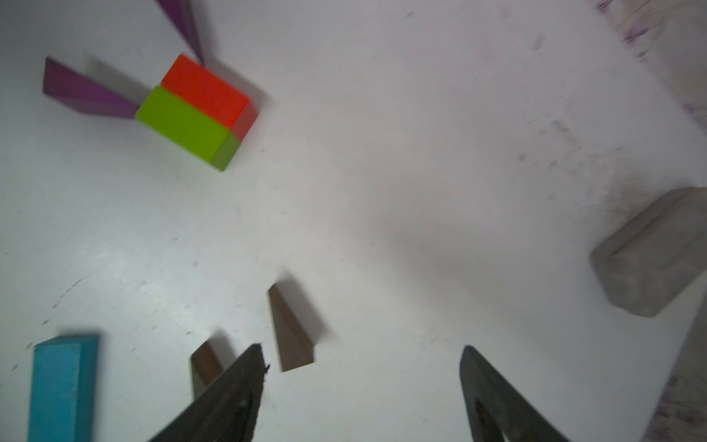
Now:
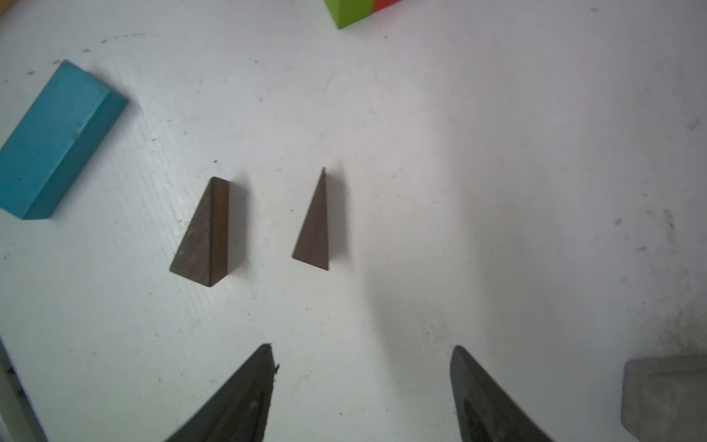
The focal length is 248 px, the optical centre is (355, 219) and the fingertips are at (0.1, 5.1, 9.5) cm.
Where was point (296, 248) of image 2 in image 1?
[281, 363]
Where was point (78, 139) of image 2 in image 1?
[78, 395]
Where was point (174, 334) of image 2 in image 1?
out of view
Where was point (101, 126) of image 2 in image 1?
[89, 371]
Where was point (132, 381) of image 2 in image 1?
out of view
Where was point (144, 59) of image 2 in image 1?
[92, 296]
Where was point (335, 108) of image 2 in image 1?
[255, 228]
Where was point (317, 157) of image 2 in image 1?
[262, 275]
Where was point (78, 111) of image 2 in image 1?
[66, 375]
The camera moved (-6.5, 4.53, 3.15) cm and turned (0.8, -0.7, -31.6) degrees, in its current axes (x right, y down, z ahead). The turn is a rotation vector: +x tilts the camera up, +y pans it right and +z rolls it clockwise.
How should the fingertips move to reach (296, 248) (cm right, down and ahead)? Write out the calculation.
In image 1: (281, 363)
Lens distortion: small, but non-square pixels can throw off triangulation
Depth ≈ 16.7 cm
Right of the camera ≈ -4.0 cm
Down from the camera ≈ 1.8 cm
Offset = (right, down, depth) - fingertips = (-4.0, 1.8, 16.7) - (0.1, 5.1, 9.5) = (-4.1, -3.3, 7.2) cm
Between the fingers? no
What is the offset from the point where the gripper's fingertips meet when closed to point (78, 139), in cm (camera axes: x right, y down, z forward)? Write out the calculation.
In image 1: (78, 395)
Lens distortion: small, but non-square pixels can throw off triangulation
Depth ≈ 15.5 cm
Right of the camera ≈ -17.4 cm
Down from the camera ≈ -4.6 cm
Offset = (right, down, depth) - fingertips = (-17.4, -4.6, 15.5) - (0.1, 5.1, 9.5) = (-17.5, -9.7, 6.0) cm
Between the fingers? no
